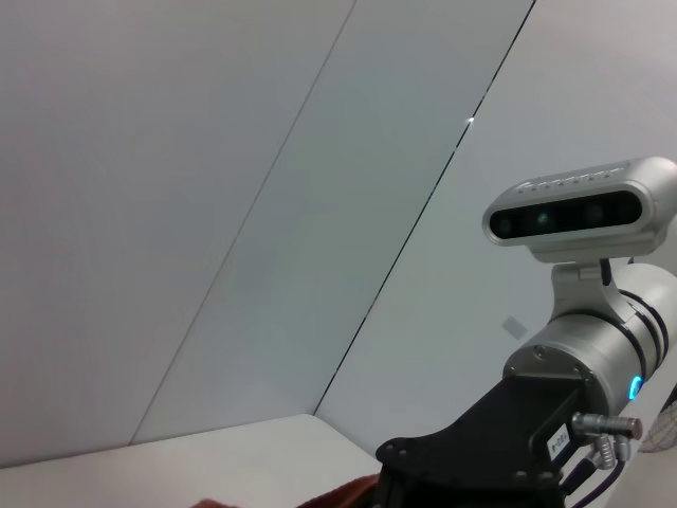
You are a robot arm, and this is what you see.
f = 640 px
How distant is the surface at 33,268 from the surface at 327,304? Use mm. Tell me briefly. About 454 mm.
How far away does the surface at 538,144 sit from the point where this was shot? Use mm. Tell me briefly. About 896 mm from the camera.
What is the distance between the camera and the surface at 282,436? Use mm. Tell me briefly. Estimated at 839 mm.
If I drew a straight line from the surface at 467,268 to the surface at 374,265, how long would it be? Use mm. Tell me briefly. About 131 mm.
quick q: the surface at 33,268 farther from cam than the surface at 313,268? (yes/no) no
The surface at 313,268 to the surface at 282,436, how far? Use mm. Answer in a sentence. My estimate is 233 mm.
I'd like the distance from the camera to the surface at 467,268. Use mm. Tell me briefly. Maybe 919 mm.
